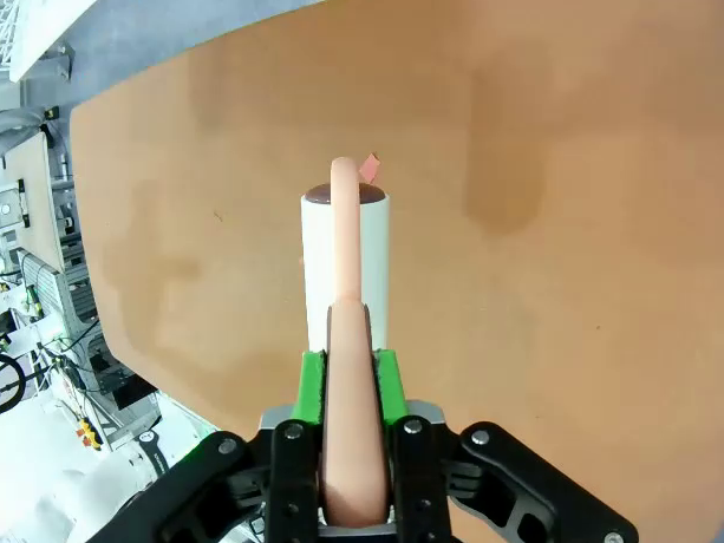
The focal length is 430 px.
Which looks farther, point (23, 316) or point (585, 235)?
point (23, 316)

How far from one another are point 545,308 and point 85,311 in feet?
6.259

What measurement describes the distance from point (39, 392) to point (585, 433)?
3199 mm

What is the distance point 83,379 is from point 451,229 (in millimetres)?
1888

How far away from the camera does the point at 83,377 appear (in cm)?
158.4

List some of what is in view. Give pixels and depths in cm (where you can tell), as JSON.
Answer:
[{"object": "lint roller", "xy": [345, 262]}, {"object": "table", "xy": [568, 227], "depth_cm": 28.7}]

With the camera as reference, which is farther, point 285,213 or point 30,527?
point 30,527

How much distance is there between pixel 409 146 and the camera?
35.0cm

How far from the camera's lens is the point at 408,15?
314 millimetres

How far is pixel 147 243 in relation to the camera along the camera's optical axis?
0.657 m

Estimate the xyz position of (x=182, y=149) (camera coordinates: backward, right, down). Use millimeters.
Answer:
(-542, -248, -171)

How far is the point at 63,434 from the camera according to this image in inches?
90.51

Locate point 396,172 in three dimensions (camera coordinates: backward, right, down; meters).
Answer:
(-0.363, 0.030, -0.085)

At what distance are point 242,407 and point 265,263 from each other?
10.24 inches

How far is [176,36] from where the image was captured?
1666 millimetres

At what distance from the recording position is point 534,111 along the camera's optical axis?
0.917 ft

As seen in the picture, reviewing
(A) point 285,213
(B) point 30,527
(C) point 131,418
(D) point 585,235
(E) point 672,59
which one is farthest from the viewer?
(C) point 131,418

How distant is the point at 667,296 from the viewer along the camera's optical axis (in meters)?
0.251
